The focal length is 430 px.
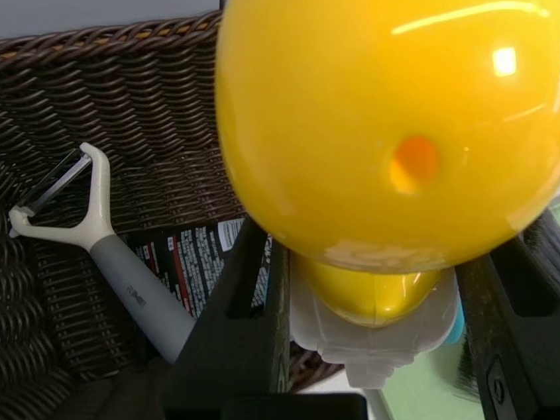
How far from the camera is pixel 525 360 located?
2.60 inches

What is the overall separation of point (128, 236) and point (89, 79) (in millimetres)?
97

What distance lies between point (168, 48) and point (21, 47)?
7.0cm

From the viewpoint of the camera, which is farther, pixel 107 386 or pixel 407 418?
pixel 407 418

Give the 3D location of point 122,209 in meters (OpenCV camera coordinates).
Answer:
(-0.101, -0.001, 0.293)

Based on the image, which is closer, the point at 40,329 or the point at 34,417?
the point at 34,417

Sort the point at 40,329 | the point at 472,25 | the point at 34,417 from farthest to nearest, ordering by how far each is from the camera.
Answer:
the point at 40,329, the point at 34,417, the point at 472,25

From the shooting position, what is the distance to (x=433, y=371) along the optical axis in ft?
0.96

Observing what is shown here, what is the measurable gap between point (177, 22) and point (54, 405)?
210 mm

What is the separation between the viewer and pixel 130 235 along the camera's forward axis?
0.934 ft

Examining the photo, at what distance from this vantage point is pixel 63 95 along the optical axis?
246 mm

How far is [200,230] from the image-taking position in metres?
0.27

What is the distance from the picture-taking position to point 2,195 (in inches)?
10.80

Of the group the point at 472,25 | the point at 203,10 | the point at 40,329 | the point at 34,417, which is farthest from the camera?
the point at 40,329

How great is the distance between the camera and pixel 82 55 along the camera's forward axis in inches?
9.11

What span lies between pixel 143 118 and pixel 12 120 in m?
0.07

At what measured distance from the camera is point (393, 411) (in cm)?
28.0

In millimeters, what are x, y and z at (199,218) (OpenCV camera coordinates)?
(-53, 6, 295)

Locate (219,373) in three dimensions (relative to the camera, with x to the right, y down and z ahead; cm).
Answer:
(-0.9, 2.6, 7.0)

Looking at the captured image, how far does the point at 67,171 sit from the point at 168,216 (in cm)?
6.5

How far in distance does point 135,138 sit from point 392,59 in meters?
0.26

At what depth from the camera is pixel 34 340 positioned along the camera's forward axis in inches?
10.09

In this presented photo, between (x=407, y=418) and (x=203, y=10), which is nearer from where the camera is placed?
(x=203, y=10)
